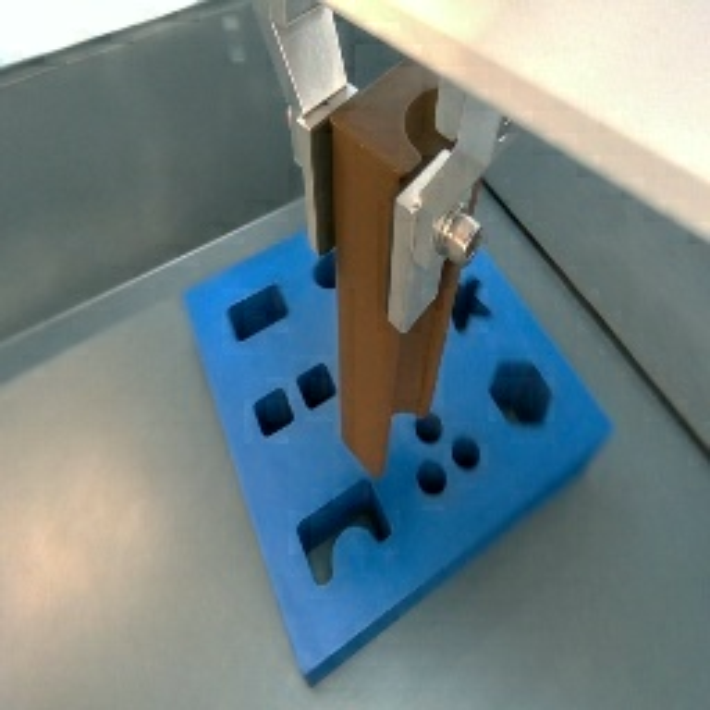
**Question:** How far away does the point at (575, 628) sit from the point where this was shot in centimetres?
**Answer:** 27.9

**Question:** How far away does the point at (459, 608) sit from the point where this was shot in centimetres?
**Answer:** 28.6

**Question:** How far away does the point at (123, 525) sit from the point where this was shot in centimetres?
**Answer:** 31.3

**Question:** How far away does the point at (159, 104) sit from the point where this was shot in centimetres?
**Answer:** 36.1

**Question:** How far away does the point at (500, 292) sit from the point where this was shot in centimetres?
**Answer:** 33.7

**Question:** How far away does the point at (403, 409) sit from the point where this was shot in centimetres?
**Answer:** 21.0

**Question:** Can you tell how far the point at (478, 73) is from the camera in centimetres?
**Answer:** 7.5

